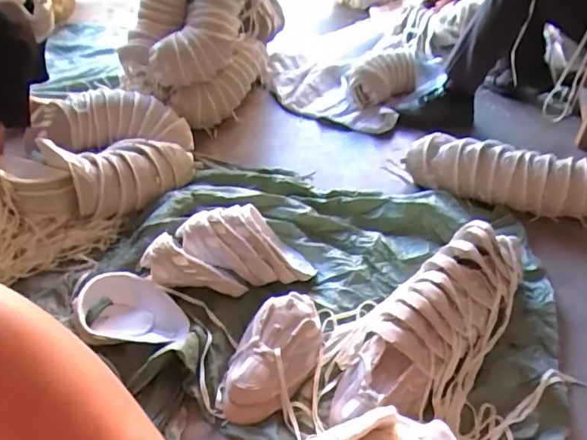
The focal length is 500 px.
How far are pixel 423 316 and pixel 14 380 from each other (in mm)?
686

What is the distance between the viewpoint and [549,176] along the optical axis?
1.180 m

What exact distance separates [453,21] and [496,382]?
1159 millimetres

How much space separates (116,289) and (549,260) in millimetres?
951

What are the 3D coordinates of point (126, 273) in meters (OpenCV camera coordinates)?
(-0.328, 0.105, 0.998)

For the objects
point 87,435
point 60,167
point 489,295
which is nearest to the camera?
point 87,435

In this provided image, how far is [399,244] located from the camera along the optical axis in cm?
114.5

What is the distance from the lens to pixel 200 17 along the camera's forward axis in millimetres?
1280

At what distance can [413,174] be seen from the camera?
130.1 cm

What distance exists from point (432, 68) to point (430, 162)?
0.482 m

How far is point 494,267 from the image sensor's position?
0.951 metres

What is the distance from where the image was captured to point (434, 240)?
3.871ft

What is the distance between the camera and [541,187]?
118.9 centimetres

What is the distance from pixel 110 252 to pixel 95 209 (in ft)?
0.391

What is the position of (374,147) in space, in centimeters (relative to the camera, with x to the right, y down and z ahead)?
(24.1, -21.8, 148.0)

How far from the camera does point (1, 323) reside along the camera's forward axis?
25.7 cm

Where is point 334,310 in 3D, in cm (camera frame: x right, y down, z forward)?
(8.5, 18.5, 101.8)

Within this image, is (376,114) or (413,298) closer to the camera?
(413,298)

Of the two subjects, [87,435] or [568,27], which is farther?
[568,27]

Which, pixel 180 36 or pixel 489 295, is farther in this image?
pixel 180 36

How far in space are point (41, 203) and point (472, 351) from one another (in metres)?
0.942

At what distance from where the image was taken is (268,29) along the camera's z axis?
4.615ft

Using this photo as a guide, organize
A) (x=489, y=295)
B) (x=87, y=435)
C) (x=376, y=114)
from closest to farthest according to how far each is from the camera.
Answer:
(x=87, y=435), (x=489, y=295), (x=376, y=114)
